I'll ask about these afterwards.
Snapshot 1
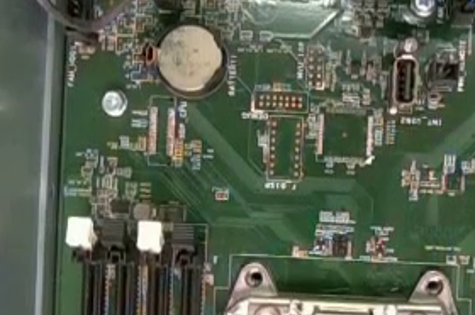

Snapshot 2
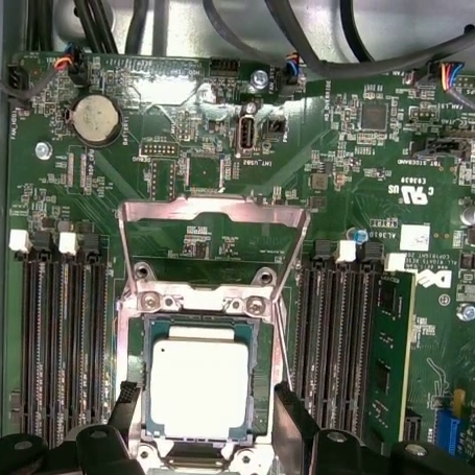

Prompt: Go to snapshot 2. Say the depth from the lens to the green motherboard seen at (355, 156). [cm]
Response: Around 18.5 cm.

